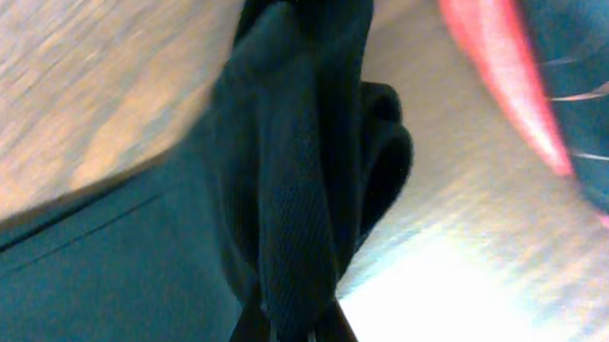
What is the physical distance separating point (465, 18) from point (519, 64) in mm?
28

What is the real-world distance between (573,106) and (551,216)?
0.049 m

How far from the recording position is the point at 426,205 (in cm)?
17.5

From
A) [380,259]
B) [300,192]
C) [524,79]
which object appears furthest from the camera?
[380,259]

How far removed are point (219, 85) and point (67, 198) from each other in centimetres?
10.0

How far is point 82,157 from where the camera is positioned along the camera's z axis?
19.1 centimetres

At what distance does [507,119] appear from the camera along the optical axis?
6.57 inches

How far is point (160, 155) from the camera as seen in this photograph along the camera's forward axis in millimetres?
185

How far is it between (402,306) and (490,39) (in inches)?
4.79

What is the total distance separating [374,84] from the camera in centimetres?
17.1

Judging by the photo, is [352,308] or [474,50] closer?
[474,50]

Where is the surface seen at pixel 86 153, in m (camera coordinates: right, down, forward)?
(-0.110, -0.009, 0.190)

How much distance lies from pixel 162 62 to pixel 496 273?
0.595ft

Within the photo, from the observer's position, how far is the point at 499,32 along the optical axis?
0.508 feet

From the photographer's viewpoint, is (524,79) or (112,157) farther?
(112,157)

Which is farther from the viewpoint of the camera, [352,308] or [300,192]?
[352,308]

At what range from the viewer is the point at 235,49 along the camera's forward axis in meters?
0.174

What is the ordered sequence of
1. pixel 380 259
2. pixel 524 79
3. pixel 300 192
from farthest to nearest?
pixel 380 259 → pixel 524 79 → pixel 300 192

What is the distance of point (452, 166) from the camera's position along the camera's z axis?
0.563 feet

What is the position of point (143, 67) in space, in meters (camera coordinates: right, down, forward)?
(-0.077, -0.050, 0.182)

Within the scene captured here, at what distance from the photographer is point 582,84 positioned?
145mm

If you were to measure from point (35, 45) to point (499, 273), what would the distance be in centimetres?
24.7

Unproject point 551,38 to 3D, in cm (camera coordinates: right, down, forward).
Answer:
(9.3, -5.0, 14.8)
